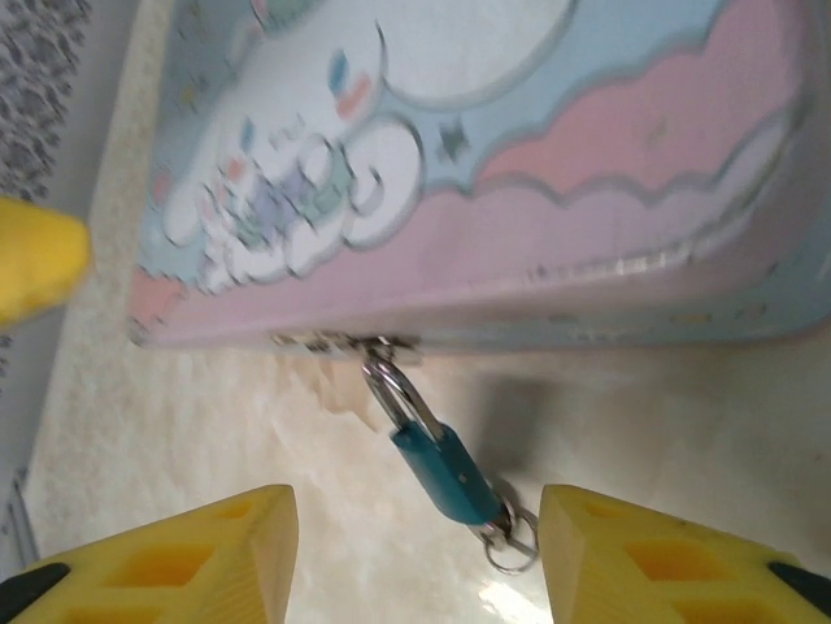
Okay so which is closer to the fingers, the tin box located at (545, 156) or the padlock located at (442, 472)?
A) the tin box
B) the padlock
Answer:
B
